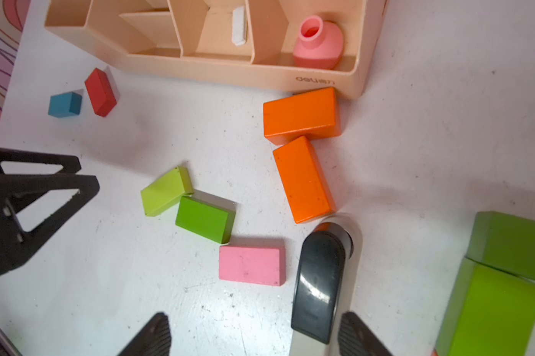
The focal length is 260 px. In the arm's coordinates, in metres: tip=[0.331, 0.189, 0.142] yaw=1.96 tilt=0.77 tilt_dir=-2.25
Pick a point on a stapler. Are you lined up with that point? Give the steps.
Stapler: pixel (320, 284)
Going straight down, the gripper lands at: (310, 288)
Error right in the picture ≈ 0.007 m
Error up in the picture ≈ 0.003 m
Picture right, in the arm's axes = (cos(yaw), sin(yaw)) = (cos(1.96), sin(1.96)) = (-0.379, 0.925)
Picture up, in the arm's axes = (-sin(yaw), cos(yaw)) = (-0.925, -0.379)
Move = error right × picture right + error up × picture up = 0.007 × (-0.379, 0.925) + 0.003 × (-0.925, -0.379) = (-0.005, 0.005) m
Target = tip + move = (0.331, 0.189) + (-0.005, 0.005) = (0.326, 0.194) m
Length of the move = √((-0.005)² + 0.005²) = 0.007 m
Lined up (within 0.02 m)? 0.007 < 0.02, so yes
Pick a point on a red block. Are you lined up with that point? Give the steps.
Red block: pixel (100, 91)
Going straight down, the gripper lands at: (310, 288)
Error right in the picture ≈ -0.294 m
Error up in the picture ≈ 0.208 m
Picture right, in the arm's axes = (cos(yaw), sin(yaw)) = (cos(1.96), sin(1.96)) = (-0.379, 0.925)
Picture up, in the arm's axes = (-sin(yaw), cos(yaw)) = (-0.925, -0.379)
Move = error right × picture right + error up × picture up = -0.294 × (-0.379, 0.925) + 0.208 × (-0.925, -0.379) = (-0.081, -0.351) m
Target = tip + move = (0.331, 0.189) + (-0.081, -0.351) = (0.250, -0.162) m
Length of the move = √((-0.081)² + (-0.351)²) = 0.360 m
Lined up (within 0.02 m)? 0.360 ≥ 0.02, so no
